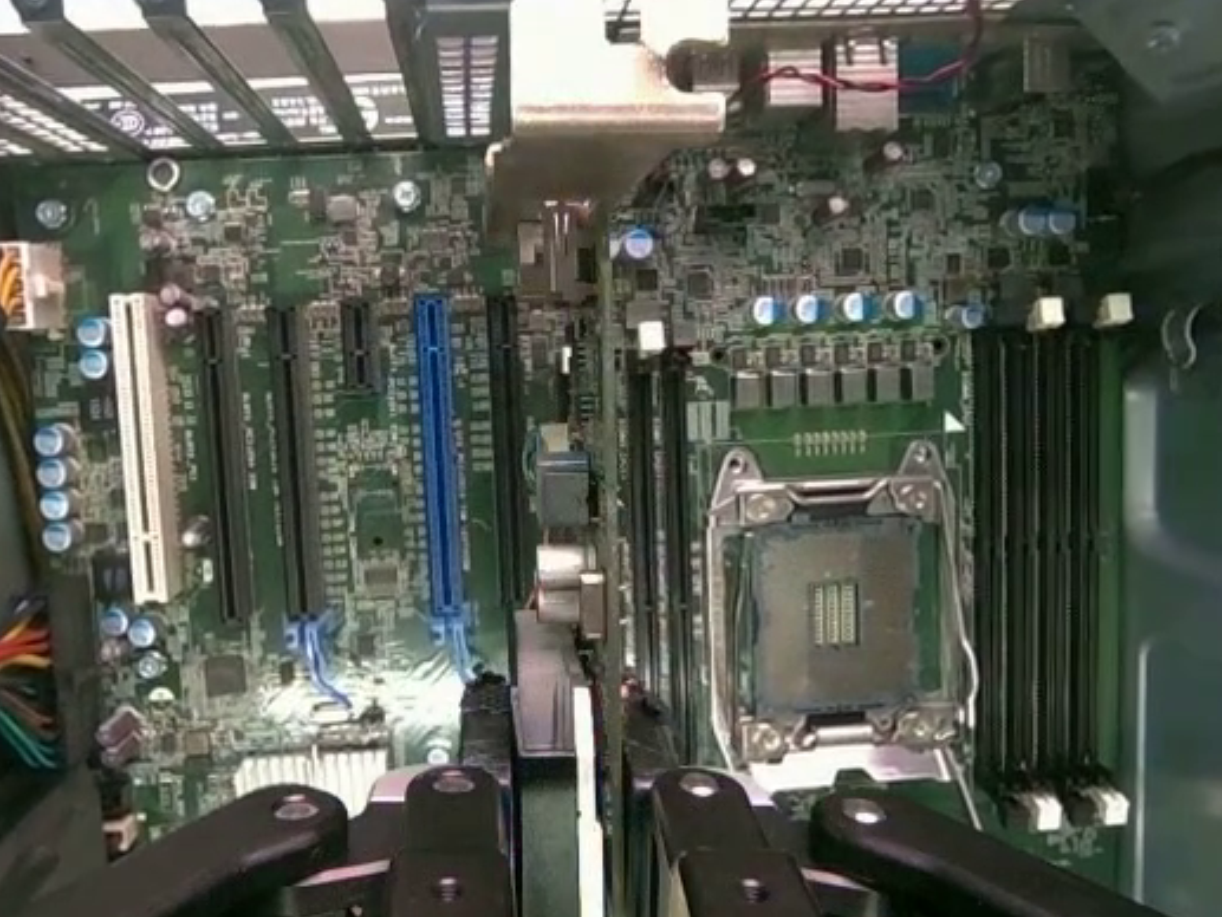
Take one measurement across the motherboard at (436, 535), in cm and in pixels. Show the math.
True size: about 31.2 cm
Edges: (67, 568), (1112, 476)
Size in pixels = sqrt((1112 - 67)^2 + (568 - 476)^2) = 1049 px
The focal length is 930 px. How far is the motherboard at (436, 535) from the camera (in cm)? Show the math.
Depth = focal length * true size / size in pixels = 930 * 31.2 / 1049 = 27.7 cm
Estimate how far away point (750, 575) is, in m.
0.28
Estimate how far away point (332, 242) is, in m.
0.27
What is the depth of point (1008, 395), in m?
0.28
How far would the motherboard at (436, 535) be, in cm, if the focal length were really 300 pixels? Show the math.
Depth = focal length * true size / size in pixels = 300 * 31.2 / 1049 = 8.9 cm
